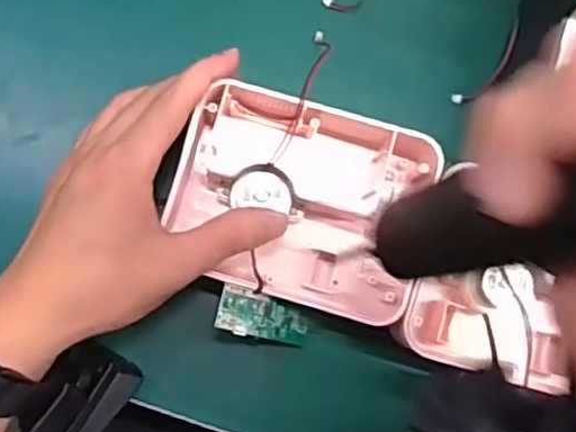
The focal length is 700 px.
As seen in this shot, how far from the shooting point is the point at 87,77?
39.3 cm

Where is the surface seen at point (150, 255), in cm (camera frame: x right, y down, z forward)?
(-6.4, 1.8, 32.2)

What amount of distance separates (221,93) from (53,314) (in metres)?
0.135

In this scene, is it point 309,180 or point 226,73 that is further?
point 309,180

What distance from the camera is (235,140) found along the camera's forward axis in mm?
388

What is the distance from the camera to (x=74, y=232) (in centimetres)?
31.2

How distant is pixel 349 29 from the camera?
1.321ft

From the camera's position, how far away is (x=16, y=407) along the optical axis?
31.9 cm

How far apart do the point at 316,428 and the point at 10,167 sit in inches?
8.77

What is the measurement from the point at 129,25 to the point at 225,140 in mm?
90

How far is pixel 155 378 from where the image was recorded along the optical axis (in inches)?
14.81

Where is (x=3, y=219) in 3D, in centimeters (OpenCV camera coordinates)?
(-16.0, 0.2, 38.6)

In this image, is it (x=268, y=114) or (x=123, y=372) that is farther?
(x=268, y=114)

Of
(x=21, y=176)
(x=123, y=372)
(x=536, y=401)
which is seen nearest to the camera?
(x=536, y=401)

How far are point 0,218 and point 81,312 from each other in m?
0.107

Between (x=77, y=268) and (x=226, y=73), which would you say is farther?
(x=226, y=73)

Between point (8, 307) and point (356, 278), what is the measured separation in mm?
178

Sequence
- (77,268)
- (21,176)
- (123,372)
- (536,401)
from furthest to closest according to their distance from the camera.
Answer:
(21,176) > (123,372) > (77,268) > (536,401)

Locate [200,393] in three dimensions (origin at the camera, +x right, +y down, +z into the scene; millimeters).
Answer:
(-48, 96, 384)

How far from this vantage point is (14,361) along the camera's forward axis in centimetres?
30.7

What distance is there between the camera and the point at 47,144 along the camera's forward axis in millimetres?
388

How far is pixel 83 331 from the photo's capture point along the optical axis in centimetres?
32.0

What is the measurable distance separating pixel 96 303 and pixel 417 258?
5.99 inches
